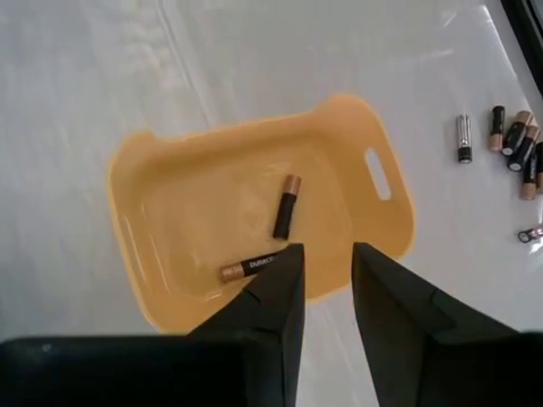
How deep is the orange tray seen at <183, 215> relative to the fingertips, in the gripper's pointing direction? ~111 millimeters
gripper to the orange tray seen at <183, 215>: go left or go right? left
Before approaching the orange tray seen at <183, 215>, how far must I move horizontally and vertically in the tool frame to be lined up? left 78 millimeters and down 30 millimeters
